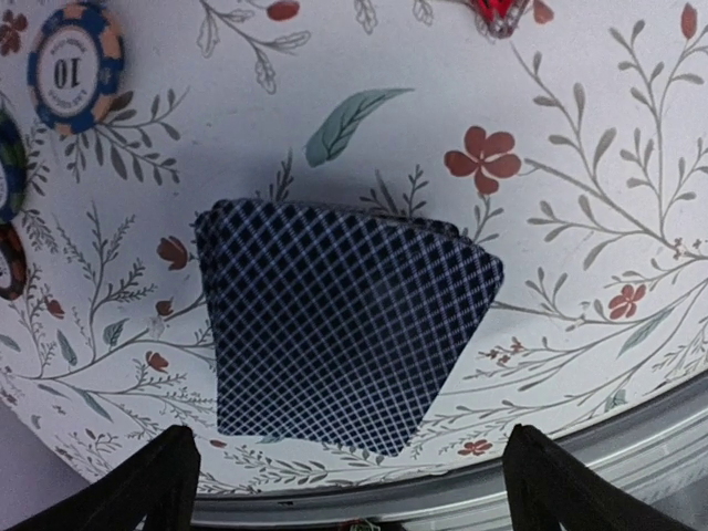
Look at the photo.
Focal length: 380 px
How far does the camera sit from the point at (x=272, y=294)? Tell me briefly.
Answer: In camera coordinates, the point at (x=272, y=294) has a depth of 8.4 cm.
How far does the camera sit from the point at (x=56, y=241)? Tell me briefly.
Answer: In camera coordinates, the point at (x=56, y=241) has a depth of 11.6 cm.
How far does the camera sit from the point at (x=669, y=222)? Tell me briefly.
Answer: In camera coordinates, the point at (x=669, y=222) has a depth of 9.4 cm.
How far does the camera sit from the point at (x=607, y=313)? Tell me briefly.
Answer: In camera coordinates, the point at (x=607, y=313) has a depth of 11.2 cm.
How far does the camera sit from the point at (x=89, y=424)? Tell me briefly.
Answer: In camera coordinates, the point at (x=89, y=424) has a depth of 17.9 cm.
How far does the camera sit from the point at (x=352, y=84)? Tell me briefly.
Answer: In camera coordinates, the point at (x=352, y=84) has a depth of 8.6 cm.
